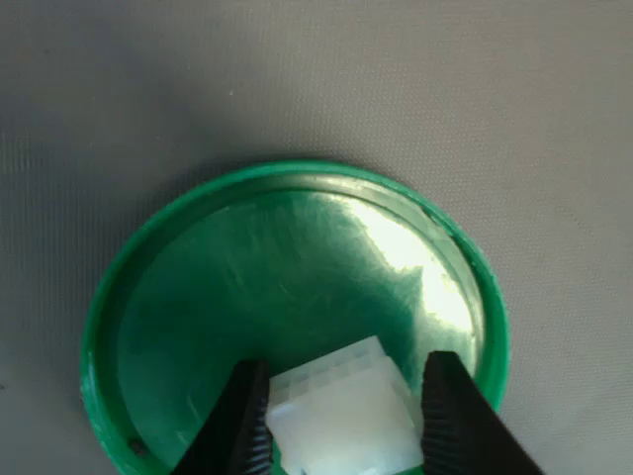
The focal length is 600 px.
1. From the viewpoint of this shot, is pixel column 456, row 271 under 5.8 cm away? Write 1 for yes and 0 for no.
0
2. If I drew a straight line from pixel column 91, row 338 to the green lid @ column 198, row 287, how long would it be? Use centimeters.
2.3 cm.
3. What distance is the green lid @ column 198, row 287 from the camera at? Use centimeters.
12.1 cm.
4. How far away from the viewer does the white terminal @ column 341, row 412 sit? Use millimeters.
110 mm.
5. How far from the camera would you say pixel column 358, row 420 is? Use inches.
4.3 in.
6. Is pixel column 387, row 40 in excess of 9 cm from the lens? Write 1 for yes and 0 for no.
1
